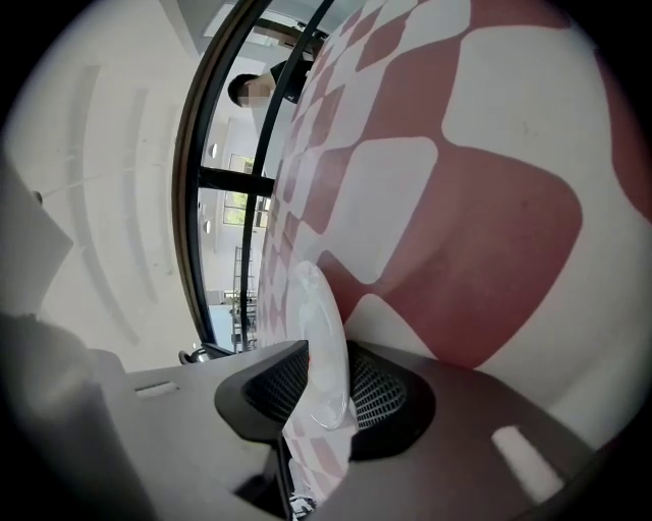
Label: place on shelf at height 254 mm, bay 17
### Is the white plate at (320, 327) less than 30 cm from the camera? Return a boolean.
true

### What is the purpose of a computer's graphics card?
A graphics card processes and renders images for output to a display.

### Can you measure the point at (326, 168) to the white plate at (320, 327)? A rough figure will do.
Best guess: 15 cm.

### Taking depth into account, what's the distance between the point at (390, 135) and the point at (332, 140)? A rough figure will do.
I get 8 cm.

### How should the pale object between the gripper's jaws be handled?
Grip it gently by the rim.

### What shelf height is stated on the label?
The stated shelf height is 254 mm.

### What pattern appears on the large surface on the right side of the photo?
The surface has a red and white checked pattern.

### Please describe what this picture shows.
A wide-angle view shows a gripper with dark jaws around a pale plate beside a checked surface, with a black-framed glass partition and a person in the background.

